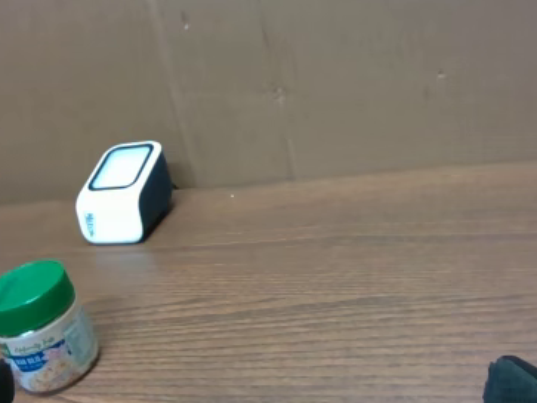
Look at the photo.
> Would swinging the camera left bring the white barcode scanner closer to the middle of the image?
Yes.
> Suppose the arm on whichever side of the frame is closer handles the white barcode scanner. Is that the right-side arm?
No.
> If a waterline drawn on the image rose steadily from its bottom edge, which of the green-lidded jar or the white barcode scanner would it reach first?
The green-lidded jar.
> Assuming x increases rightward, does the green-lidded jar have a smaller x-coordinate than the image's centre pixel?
Yes.
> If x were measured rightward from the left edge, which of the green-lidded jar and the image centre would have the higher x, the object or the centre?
The centre.
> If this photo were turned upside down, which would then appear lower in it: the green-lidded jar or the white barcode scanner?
The white barcode scanner.
